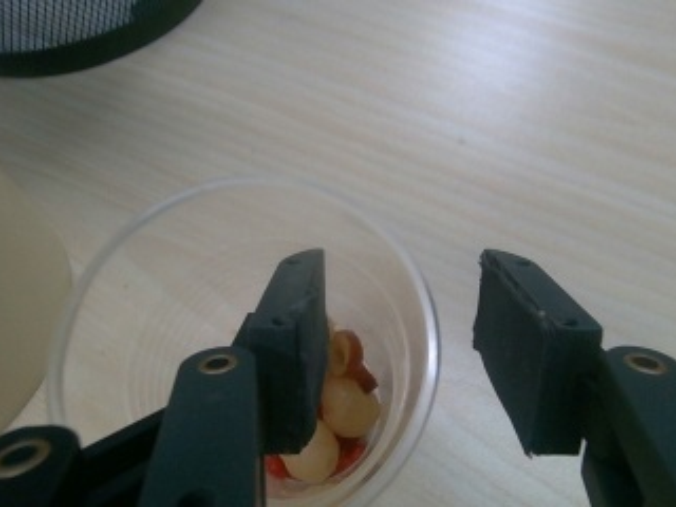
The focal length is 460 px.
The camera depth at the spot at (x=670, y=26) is 254 millimetres.
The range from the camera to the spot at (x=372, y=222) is 201 millimetres.
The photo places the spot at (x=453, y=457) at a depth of 160 millimetres.
